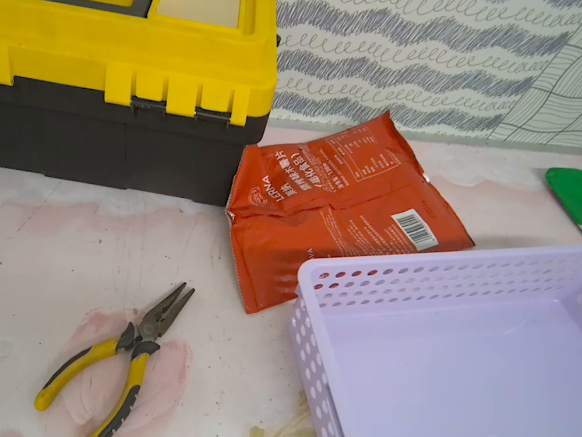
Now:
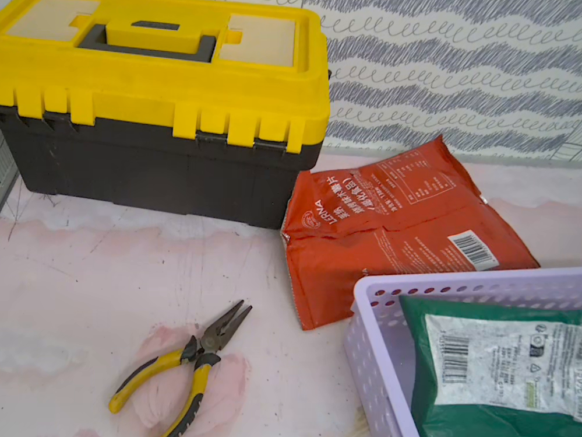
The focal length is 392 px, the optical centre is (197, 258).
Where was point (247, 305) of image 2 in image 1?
[189, 288]
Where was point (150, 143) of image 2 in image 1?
[82, 110]
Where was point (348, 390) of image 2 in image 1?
[290, 375]
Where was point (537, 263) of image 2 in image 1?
[472, 242]
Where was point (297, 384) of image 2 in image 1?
[239, 371]
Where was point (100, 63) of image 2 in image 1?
[17, 11]
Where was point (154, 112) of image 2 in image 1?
[82, 72]
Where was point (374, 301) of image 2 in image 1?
[319, 284]
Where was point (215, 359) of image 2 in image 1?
[154, 347]
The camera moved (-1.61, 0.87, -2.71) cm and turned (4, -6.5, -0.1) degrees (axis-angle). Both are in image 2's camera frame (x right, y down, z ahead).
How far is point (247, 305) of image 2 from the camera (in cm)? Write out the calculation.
Match in image 1: (189, 288)
Lens distortion: small
Corrected for the turn = (189, 288) rotated by (-4, 6.5, 0.1) degrees = (234, 316)
Parallax in x = 234 - 247 = -13 px
Pixels from centre = 234 - 197 = 37 px
Depth = (focal length × move right - pixels from centre × move ahead) / parallax = (392 × (-1.61) - 37 × (-2.71)) / (-13) = (-631.12 - (-100.27)) / (-13) = -530.85 / (-13) = 40.8 cm
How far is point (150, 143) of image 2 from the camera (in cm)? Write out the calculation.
Match in image 1: (82, 110)
Lens distortion: small, but non-square pixels can throw off triangulation
Depth by eye ≈ 38.6 cm
